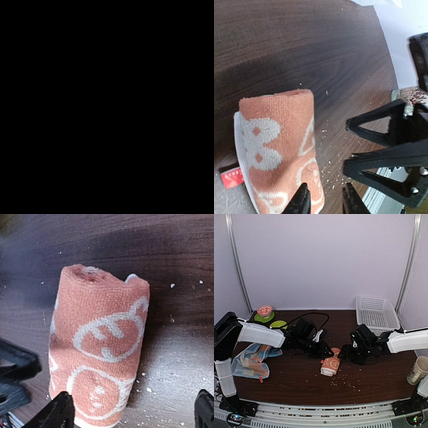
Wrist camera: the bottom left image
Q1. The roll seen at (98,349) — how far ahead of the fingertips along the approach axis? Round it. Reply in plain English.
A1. Along where the gripper points, the separation between its tips and the roll seen at (98,349) is 3 centimeters.

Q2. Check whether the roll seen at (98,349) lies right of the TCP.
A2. Nope.

